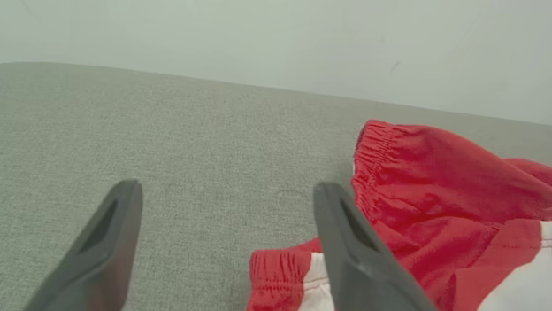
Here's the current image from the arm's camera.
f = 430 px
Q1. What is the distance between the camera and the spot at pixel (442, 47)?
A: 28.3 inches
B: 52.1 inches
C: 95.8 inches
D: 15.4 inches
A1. A

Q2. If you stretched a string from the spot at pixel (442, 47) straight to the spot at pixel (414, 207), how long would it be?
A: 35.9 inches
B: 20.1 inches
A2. B

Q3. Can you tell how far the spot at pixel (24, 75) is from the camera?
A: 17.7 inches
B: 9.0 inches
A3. A

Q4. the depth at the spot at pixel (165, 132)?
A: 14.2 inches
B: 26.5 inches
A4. A

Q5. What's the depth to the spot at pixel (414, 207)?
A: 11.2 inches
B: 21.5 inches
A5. A

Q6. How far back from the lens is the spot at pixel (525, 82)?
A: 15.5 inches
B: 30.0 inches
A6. B

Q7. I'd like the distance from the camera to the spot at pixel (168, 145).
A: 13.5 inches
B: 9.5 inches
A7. A

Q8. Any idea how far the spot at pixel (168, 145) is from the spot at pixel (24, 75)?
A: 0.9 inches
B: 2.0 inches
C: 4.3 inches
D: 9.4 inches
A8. D

